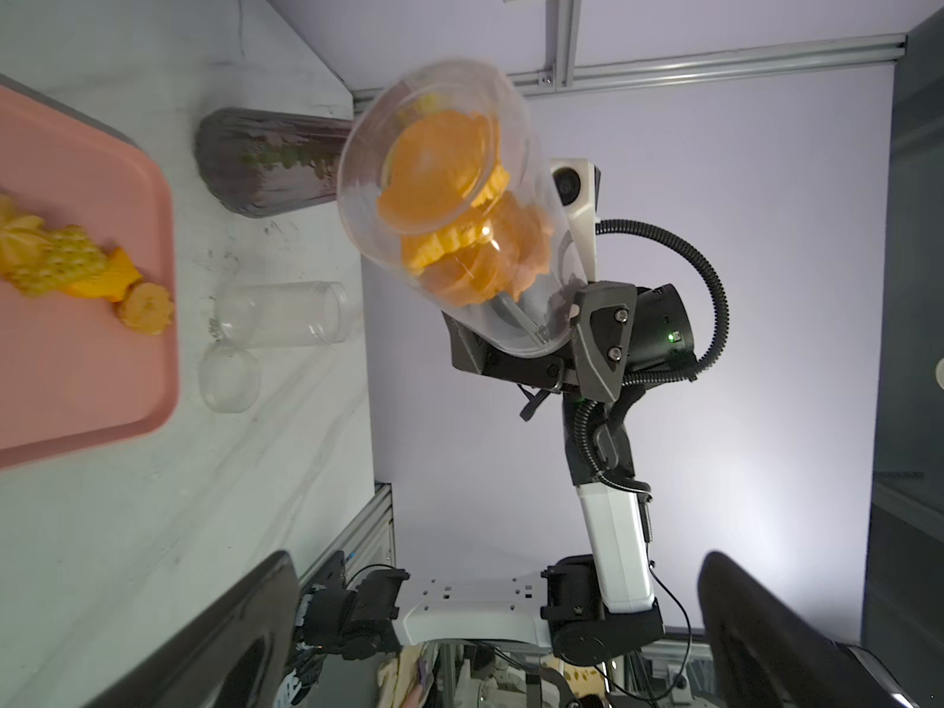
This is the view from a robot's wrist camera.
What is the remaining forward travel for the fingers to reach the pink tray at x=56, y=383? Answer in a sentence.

Looking down the gripper's axis, the fingertips are behind the pink tray at x=56, y=383 by 17.5 cm.

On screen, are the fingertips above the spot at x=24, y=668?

Yes.

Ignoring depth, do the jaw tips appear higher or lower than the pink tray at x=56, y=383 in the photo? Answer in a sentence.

The jaw tips are lower in the photo.

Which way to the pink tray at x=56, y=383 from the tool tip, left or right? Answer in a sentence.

To bring the tool in line with the pink tray at x=56, y=383, nudge it left.

